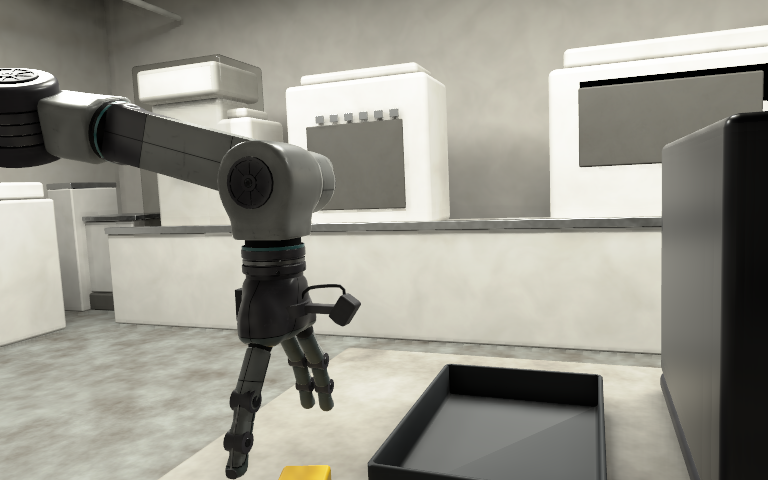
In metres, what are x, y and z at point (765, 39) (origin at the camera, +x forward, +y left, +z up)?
(3.573, -2.431, 1.278)

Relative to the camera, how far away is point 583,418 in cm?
73.1

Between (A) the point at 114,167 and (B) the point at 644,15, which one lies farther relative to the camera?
(A) the point at 114,167

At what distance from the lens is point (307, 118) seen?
4.68 metres

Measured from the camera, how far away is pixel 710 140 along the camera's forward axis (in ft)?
1.50

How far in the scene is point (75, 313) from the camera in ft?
19.20

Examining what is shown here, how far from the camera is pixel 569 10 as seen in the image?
517.6 centimetres

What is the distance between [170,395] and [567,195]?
9.627 ft

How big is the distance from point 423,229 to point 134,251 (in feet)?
9.06

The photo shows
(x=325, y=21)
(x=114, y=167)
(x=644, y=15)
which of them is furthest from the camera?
(x=114, y=167)

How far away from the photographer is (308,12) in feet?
19.97

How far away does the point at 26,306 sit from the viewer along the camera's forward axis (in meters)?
4.79

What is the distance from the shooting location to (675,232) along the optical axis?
65.8cm

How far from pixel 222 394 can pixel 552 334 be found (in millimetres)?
2214

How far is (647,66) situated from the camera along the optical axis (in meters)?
3.73

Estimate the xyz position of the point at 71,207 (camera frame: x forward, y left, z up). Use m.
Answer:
(5.804, 3.236, 0.336)

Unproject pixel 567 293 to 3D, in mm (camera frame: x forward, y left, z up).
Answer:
(3823, -1251, -365)

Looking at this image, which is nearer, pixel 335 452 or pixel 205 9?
pixel 335 452

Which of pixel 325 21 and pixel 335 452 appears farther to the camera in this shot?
pixel 325 21

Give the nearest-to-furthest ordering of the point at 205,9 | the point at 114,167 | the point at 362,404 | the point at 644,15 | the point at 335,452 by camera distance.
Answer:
the point at 335,452
the point at 362,404
the point at 644,15
the point at 205,9
the point at 114,167

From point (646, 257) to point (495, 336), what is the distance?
1.14 m

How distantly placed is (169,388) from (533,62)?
13.858 feet

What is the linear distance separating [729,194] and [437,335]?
12.627 ft
